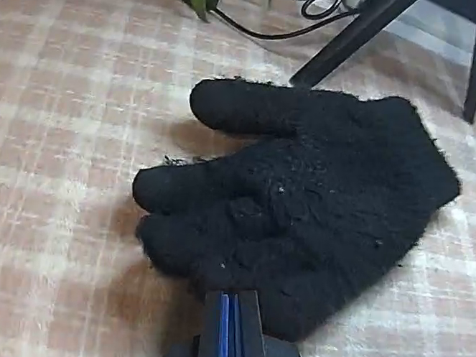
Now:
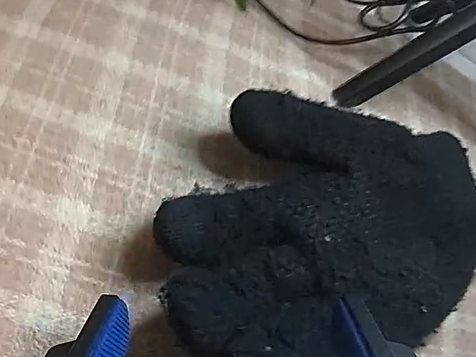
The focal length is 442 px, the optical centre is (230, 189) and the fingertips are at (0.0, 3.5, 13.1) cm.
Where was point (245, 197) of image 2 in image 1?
[210, 164]
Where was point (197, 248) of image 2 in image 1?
[167, 203]
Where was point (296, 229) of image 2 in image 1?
[253, 184]
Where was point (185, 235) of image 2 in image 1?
[157, 194]
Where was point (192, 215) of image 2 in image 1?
[162, 179]
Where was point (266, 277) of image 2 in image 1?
[228, 220]
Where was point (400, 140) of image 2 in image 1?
[346, 105]
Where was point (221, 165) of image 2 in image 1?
[191, 145]
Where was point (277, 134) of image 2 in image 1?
[230, 111]
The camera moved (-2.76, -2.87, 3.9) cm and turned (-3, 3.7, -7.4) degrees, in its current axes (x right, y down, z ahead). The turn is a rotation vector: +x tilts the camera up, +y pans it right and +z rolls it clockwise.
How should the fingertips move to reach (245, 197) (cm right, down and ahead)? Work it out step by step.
In image 1: (210, 164)
Lens distortion: small
With the camera's turn undone = (210, 164) rotated by (3, -3.7, 7.4) degrees = (186, 136)
Parallax in y = 136 - 197 = -61 px
Pixels from centre = 136 - 189 = -53 px
Depth = (focal length * move down - pixels from centre * move ahead) / parallax = (442 * (-2.87) - (-53) * 3.9) / (-61) = (-1268.54 - (-206.7)) / (-61) = -1061.84 / (-61) = 17.4 cm
Right of the camera = (x - centre x) * depth / focal length = (245 - 230) * 17.4 / 442 = 0.6 cm
Down from the camera = (y - centre y) * depth / focal length = (197 - 189) * 17.4 / 442 = 0.3 cm
From the fingertips = (right, down, depth) - fingertips = (0.6, 0.3, 17.4) - (0.0, 3.5, 13.1) = (0.6, -3.2, 4.3) cm
If I closed now, would that point be between the fingertips? no
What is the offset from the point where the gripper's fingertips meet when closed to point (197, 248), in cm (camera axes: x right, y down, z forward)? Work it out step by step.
In image 1: (167, 203)
Lens distortion: small
With the camera's turn undone = (167, 203) rotated by (3, -3.7, 7.4) degrees = (138, 170)
Parallax in y = 170 - 248 = -78 px
Pixels from centre = 170 - 189 = -19 px
Depth = (focal length * move down - pixels from centre * move ahead) / parallax = (442 * (-2.87) - (-19) * 3.9) / (-78) = (-1268.54 - (-74.1)) / (-78) = -1194.44 / (-78) = 15.3 cm
Right of the camera = (x - centre x) * depth / focal length = (197 - 230) * 15.3 / 442 = -1.1 cm
Down from the camera = (y - centre y) * depth / focal length = (248 - 189) * 15.3 / 442 = 2.0 cm
From the fingertips = (right, down, depth) - fingertips = (-1.1, 2.0, 15.3) - (0.0, 3.5, 13.1) = (-1.1, -1.5, 2.2) cm
If I closed now, would that point be between the fingertips? no
